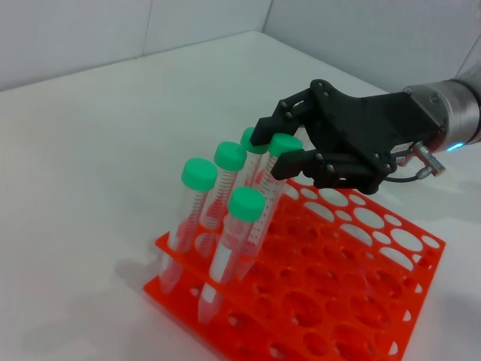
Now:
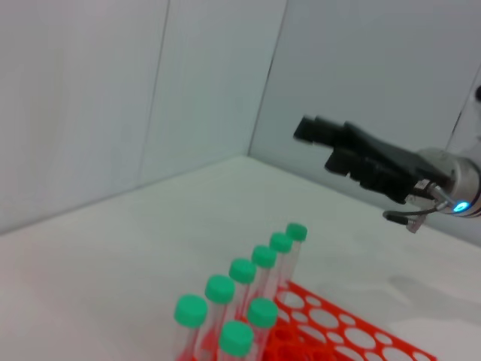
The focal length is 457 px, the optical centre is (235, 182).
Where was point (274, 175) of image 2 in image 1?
[289, 56]
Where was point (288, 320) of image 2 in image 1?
[296, 197]
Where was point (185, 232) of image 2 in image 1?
[192, 106]
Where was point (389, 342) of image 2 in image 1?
[399, 224]
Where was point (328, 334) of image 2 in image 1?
[337, 212]
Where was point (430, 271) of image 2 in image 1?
[443, 162]
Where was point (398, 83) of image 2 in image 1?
out of view
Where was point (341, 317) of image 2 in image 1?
[351, 197]
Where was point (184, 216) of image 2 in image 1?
[192, 91]
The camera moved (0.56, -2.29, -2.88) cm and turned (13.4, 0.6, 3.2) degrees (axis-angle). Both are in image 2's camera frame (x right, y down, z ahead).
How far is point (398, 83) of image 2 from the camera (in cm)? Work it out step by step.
Match in image 1: out of view, so can't triangulate
Estimated depth ≈ 88.1 cm
